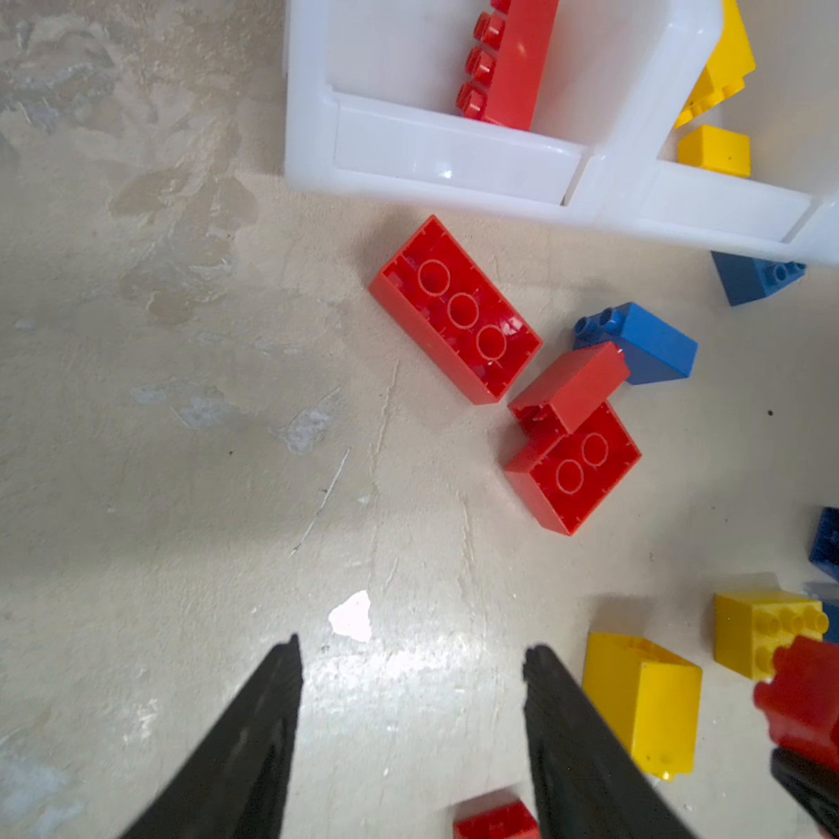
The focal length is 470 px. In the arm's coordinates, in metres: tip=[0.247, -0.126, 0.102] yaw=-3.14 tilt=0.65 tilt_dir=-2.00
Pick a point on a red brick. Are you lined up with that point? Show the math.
Red brick: at (827, 715)
Spot straight below the gripper: (340, 576)
Error right in the picture ≈ 0.139 m
Error up in the picture ≈ -0.032 m
Picture right, in the arm's axes = (cos(yaw), sin(yaw)) = (cos(-3.14), sin(-3.14)) = (-1.000, -0.002)
Picture up, in the arm's axes = (-sin(yaw), cos(yaw)) = (0.002, -1.000)
Move = error right × picture right + error up × picture up = 0.139 × (-1.000, -0.002) + (-0.032) × (0.002, -1.000) = (-0.139, 0.032) m
New position = tip + move = (0.247, -0.126) + (-0.139, 0.032) = (0.108, -0.094) m
Distance to move = √((-0.139)² + 0.032²) = 0.143 m
Lined up (within 0.02 m)? 0.143 ≥ 0.02, so no
